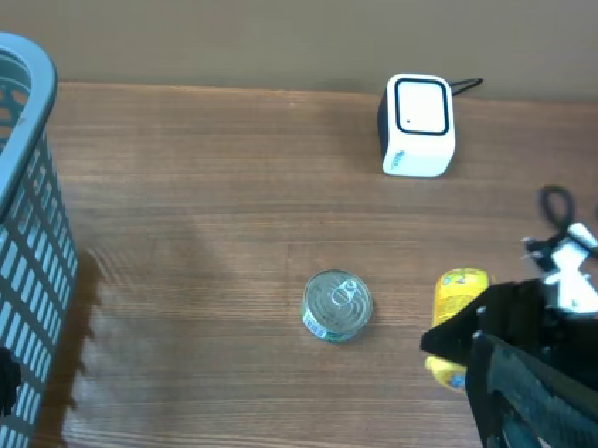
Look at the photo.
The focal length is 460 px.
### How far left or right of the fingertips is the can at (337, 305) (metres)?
right: 0.108

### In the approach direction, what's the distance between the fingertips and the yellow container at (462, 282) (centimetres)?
23.9

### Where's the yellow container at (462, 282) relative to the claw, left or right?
right

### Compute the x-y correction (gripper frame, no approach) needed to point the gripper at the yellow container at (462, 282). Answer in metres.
right: 0.186; down: 0.157

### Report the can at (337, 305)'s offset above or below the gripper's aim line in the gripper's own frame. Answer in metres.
down: 0.253

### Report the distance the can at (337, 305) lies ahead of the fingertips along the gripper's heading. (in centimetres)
32.8

